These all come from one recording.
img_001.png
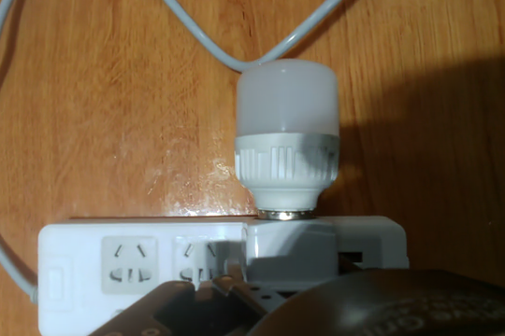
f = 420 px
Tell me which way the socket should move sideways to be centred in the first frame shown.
right
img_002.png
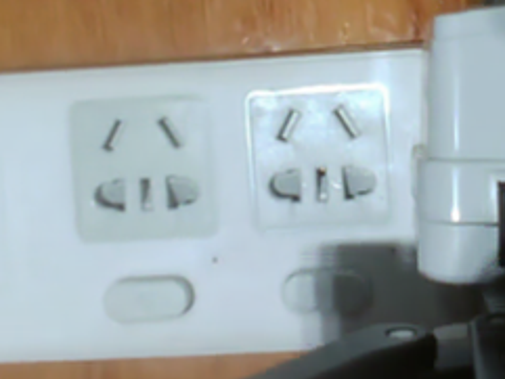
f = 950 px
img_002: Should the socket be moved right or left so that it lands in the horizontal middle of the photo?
right
